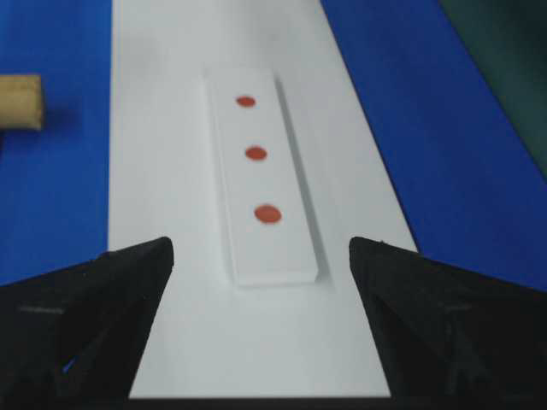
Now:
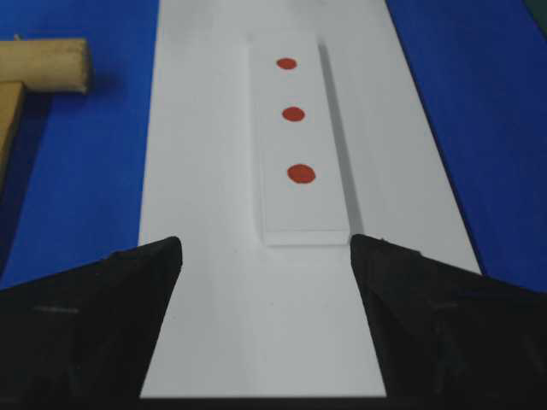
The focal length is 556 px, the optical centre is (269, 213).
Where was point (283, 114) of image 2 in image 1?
[246, 153]
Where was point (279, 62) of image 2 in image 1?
[237, 100]
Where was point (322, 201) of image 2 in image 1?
[290, 241]
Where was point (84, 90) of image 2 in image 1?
[38, 127]
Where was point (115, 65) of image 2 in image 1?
[69, 100]
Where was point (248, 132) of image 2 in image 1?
[210, 171]
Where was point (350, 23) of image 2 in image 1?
[303, 60]
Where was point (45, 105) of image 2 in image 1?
out of view
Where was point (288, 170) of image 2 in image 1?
[255, 210]
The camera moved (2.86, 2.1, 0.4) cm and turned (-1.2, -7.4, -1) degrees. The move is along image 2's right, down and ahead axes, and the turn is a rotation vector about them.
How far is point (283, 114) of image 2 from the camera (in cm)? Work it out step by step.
Same point in image 1: (246, 153)
Lens distortion: small
Without the rotation = (246, 153) rotated by (1.2, 7.4, 1) degrees = (319, 141)
Parallax in x = 319 - 283 = 36 px
Pixels from centre = 319 - 269 = 50 px
Depth = (focal length × move right - pixels from centre × move ahead) / parallax = (556 × 2.86 - 50 × 0.4) / 36 = (1590.16 - 20) / 36 = 1570.16 / 36 = 43.6 cm
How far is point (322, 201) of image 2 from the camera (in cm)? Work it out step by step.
Same point in image 1: (290, 241)
Lens distortion: small
Without the rotation = (290, 241) rotated by (1.2, 7.4, 1) degrees = (362, 231)
Parallax in x = 362 - 322 = 40 px
Pixels from centre = 362 - 269 = 93 px
Depth = (focal length × move right - pixels from centre × move ahead) / parallax = (556 × 2.86 - 93 × 0.4) / 40 = (1590.16 - 37.2) / 40 = 1552.96 / 40 = 38.8 cm
